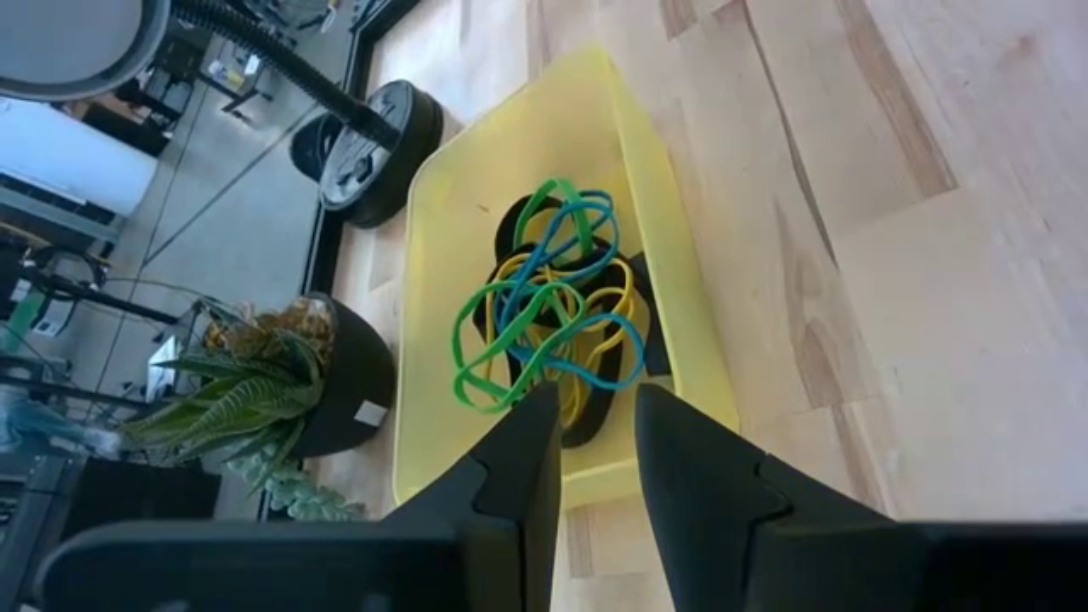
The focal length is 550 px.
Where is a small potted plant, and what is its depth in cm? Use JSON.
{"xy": [289, 366], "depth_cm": 28.4}
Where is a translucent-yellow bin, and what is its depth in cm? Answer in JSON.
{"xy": [568, 130], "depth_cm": 28.1}
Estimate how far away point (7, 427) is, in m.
2.673
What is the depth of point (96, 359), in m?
3.706
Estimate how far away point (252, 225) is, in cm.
315.9
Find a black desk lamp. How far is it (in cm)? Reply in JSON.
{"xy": [77, 43], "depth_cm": 28.1}
